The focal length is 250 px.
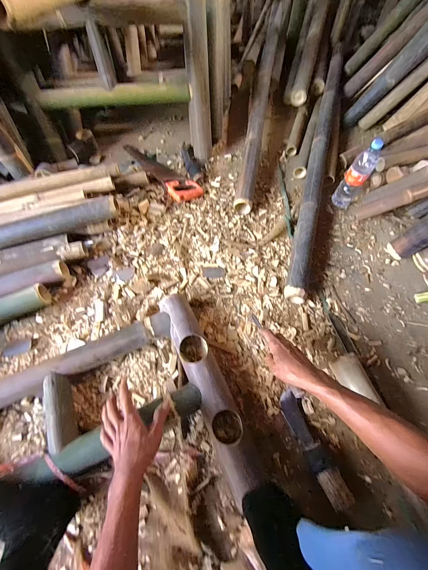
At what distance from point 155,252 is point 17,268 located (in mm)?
438

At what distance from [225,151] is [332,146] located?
1.445 feet

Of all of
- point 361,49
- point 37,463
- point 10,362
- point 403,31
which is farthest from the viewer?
point 361,49

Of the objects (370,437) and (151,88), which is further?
(151,88)

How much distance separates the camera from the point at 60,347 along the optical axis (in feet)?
2.191

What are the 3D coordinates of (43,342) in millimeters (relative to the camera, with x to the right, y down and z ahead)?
(-472, 159, 684)

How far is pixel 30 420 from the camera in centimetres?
58.9

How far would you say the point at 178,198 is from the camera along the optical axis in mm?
924

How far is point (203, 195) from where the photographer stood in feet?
3.150

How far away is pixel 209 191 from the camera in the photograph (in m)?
0.970

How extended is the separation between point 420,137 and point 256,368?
1.155 meters

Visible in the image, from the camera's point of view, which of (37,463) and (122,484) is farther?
(37,463)

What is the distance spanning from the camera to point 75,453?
0.503m

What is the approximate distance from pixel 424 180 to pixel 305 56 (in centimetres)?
95.1

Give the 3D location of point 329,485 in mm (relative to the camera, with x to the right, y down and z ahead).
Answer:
(232, 406, 498)

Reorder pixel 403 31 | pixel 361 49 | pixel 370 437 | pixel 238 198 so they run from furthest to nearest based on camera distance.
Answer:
1. pixel 361 49
2. pixel 403 31
3. pixel 238 198
4. pixel 370 437

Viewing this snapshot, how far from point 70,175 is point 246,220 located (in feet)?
2.017

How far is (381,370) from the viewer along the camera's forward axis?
64.4 centimetres

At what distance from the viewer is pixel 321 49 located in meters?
1.294

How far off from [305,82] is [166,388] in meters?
1.434

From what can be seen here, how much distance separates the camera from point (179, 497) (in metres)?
0.507

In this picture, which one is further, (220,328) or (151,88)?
(151,88)

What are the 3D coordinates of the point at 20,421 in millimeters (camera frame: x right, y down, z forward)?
(-460, 324, 585)
